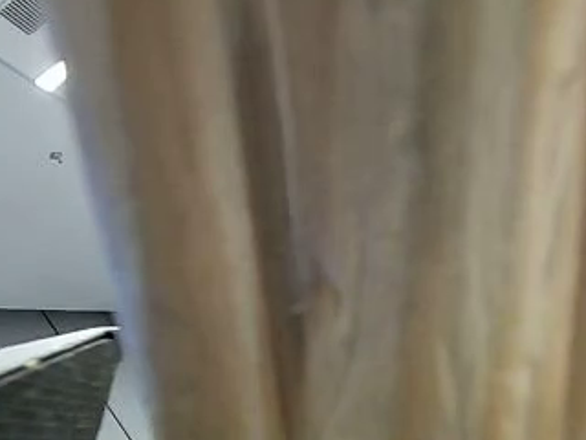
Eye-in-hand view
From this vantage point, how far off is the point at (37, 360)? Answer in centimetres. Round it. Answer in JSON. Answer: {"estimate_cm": 7}
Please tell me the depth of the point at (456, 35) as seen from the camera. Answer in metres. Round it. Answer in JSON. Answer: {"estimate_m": 0.04}
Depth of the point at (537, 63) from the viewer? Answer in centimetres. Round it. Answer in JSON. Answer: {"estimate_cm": 4}
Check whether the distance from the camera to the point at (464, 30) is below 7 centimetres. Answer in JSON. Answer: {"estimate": true}
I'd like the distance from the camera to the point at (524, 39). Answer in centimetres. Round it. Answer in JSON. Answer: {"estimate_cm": 4}
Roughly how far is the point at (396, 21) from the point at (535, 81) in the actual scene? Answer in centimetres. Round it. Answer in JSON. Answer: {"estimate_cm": 1}
